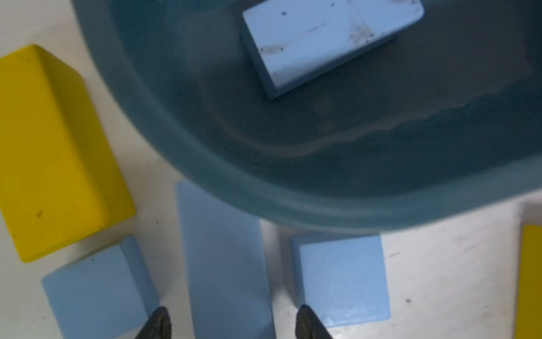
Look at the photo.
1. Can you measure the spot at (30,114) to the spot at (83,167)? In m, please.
0.021
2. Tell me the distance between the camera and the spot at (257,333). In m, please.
0.097
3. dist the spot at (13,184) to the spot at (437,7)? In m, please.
0.168
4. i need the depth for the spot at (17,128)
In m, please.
0.072
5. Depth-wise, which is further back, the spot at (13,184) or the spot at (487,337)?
spot at (487,337)
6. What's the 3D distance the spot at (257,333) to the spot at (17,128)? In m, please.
0.100
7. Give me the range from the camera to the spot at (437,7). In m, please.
0.123
